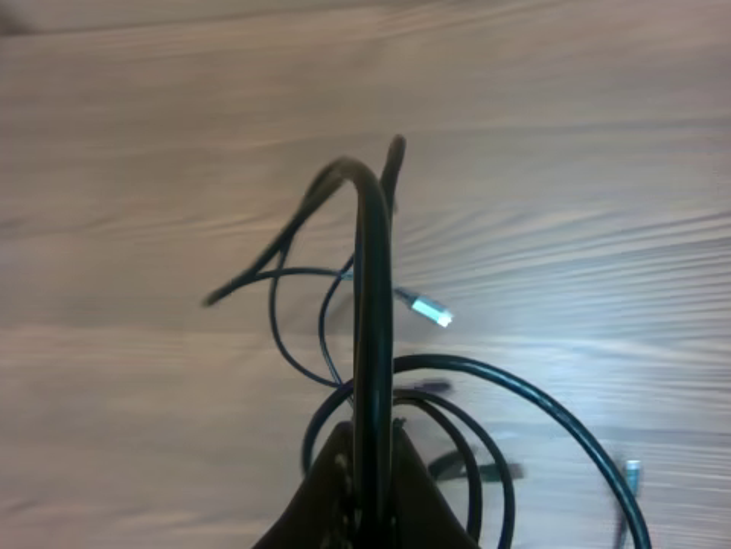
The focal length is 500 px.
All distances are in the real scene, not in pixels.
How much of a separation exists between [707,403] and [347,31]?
51.2cm

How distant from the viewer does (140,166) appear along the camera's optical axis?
557 millimetres

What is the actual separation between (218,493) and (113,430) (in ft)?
0.406

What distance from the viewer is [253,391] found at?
1.520 feet

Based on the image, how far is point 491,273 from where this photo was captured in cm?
45.4

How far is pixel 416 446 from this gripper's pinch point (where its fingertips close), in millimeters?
350

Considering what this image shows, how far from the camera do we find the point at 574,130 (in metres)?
0.478

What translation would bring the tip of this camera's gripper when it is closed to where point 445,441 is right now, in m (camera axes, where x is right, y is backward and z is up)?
(0.067, -0.325, -0.108)

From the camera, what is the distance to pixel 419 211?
1.586 ft

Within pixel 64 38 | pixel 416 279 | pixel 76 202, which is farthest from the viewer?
pixel 64 38

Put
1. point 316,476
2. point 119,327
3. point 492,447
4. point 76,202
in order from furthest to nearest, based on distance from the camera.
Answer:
point 76,202 → point 119,327 → point 492,447 → point 316,476

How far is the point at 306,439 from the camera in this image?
0.441 m

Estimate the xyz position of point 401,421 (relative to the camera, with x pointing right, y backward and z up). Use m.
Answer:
(0.032, -0.432, -0.128)

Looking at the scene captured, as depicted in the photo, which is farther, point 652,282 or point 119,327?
point 119,327

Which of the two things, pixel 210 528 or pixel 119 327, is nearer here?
pixel 210 528

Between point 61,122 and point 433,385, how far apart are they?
0.530 m

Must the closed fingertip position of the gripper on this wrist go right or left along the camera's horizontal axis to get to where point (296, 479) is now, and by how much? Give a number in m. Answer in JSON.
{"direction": "left", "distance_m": 0.062}

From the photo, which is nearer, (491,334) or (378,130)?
(491,334)

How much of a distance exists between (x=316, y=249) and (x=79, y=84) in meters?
0.381

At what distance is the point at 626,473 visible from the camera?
0.390 meters

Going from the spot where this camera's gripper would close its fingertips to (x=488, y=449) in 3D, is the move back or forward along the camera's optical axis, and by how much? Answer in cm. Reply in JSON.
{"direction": "forward", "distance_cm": 31.8}

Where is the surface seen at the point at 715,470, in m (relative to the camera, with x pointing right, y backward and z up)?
(0.277, -0.379, -0.155)

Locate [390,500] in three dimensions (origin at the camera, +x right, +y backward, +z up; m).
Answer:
(0.003, -0.067, -0.031)

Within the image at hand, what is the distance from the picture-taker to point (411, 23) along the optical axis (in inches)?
21.54

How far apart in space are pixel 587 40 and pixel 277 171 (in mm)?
349

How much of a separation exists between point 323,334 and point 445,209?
6.57 inches

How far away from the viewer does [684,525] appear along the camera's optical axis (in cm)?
37.3
